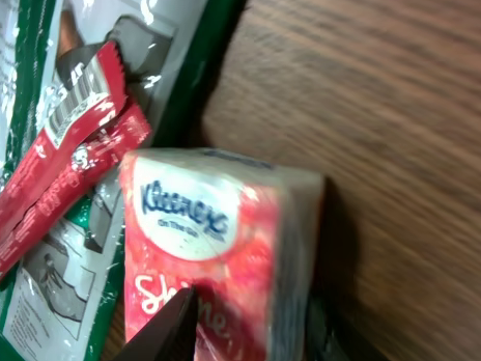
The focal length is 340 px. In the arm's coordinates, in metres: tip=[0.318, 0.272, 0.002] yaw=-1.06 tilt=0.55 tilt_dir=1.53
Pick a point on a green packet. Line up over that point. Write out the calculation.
Green packet: at (36, 325)
Going straight down, the gripper lands at: (250, 304)
Error right in the picture ≈ -0.120 m
Error up in the picture ≈ -0.045 m
Picture right, in the arm's axes = (cos(yaw), sin(yaw)) = (cos(-1.06), sin(-1.06)) = (0.489, -0.872)
Picture up, in the arm's axes = (-sin(yaw), cos(yaw)) = (0.872, 0.489)
Move = error right × picture right + error up × picture up = -0.120 × (0.489, -0.872) + (-0.045) × (0.872, 0.489) = (-0.098, 0.083) m
Target = tip + move = (0.318, 0.272) + (-0.098, 0.083) = (0.220, 0.355) m
Distance to move = √((-0.098)² + 0.083²) = 0.128 m
Lined up to begin with (within 0.02 m)? 0.128 ≥ 0.02, so no
